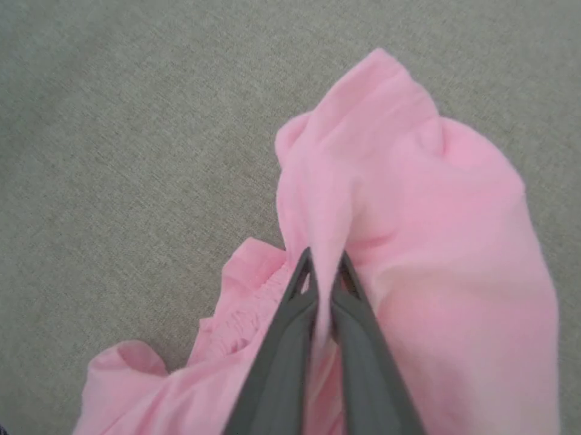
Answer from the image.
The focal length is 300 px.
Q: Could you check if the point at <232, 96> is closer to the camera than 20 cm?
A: yep
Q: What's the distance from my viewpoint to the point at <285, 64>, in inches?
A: It's about 6.8 in away.
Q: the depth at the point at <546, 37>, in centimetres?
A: Looks like 17.4 cm.
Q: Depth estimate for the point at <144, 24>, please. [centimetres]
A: It's 19.1 cm away.
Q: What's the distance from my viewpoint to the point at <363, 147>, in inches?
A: About 4.7 in.
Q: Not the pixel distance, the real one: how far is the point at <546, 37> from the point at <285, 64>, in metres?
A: I'd say 0.174 m.
